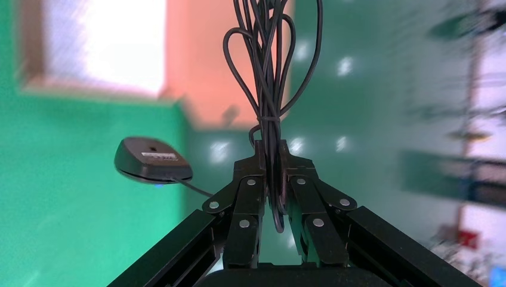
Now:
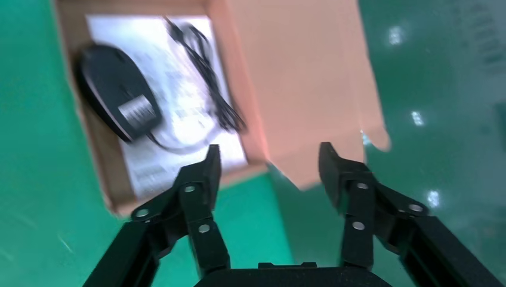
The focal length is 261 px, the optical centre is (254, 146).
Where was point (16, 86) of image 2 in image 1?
out of view
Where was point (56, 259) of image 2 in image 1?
out of view
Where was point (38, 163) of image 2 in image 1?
out of view
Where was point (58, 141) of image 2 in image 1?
out of view
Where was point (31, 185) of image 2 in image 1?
out of view
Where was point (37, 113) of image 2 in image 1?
out of view
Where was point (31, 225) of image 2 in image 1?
out of view
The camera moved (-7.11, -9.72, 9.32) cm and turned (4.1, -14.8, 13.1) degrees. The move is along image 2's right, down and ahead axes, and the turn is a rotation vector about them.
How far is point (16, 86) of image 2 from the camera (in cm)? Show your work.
In image 1: out of view, so can't triangulate
Depth by eye ≈ 24.1 cm
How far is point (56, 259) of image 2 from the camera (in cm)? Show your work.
In image 1: out of view, so can't triangulate
Depth by eye ≈ 24.0 cm
